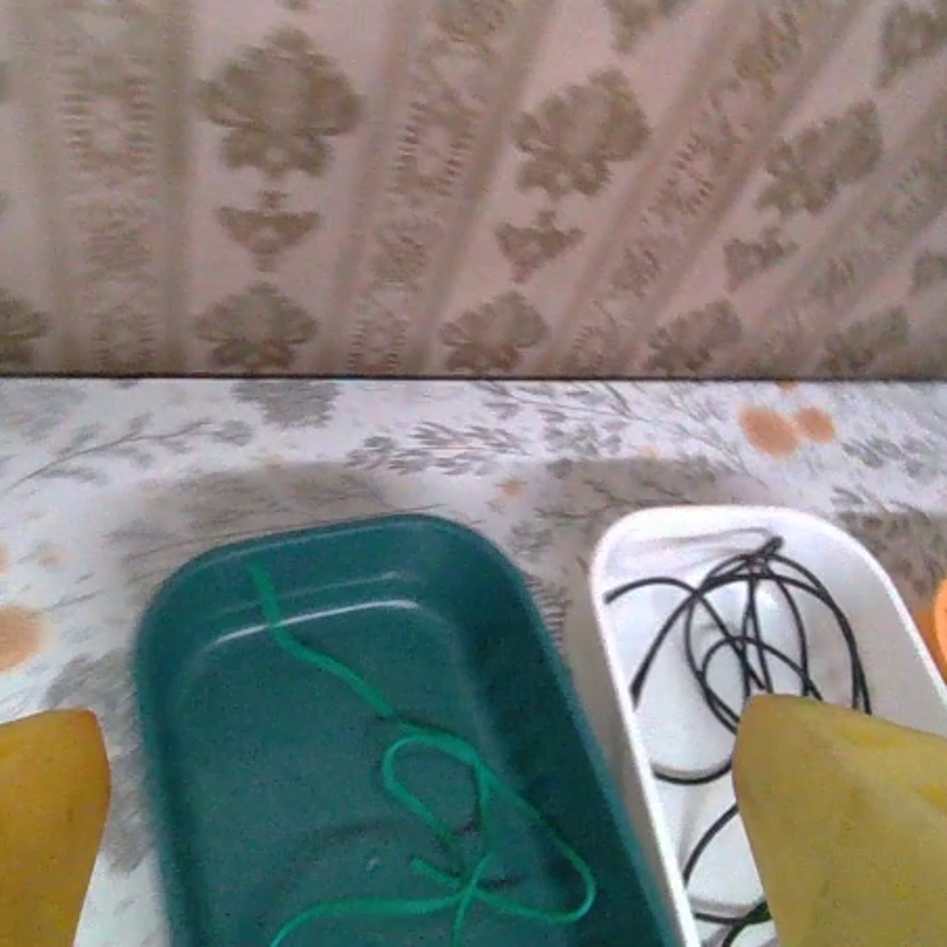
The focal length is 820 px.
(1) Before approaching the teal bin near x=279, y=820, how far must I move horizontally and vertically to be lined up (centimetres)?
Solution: left by 5.3 centimetres / down by 20.8 centimetres
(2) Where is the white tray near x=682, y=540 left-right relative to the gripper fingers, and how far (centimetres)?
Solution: right by 13.5 centimetres
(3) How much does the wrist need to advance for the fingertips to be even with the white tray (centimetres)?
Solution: around 27.2 centimetres
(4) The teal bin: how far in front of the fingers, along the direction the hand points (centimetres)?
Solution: around 16.0 centimetres
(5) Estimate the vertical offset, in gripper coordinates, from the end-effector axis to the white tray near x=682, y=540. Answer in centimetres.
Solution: down by 14.5 centimetres
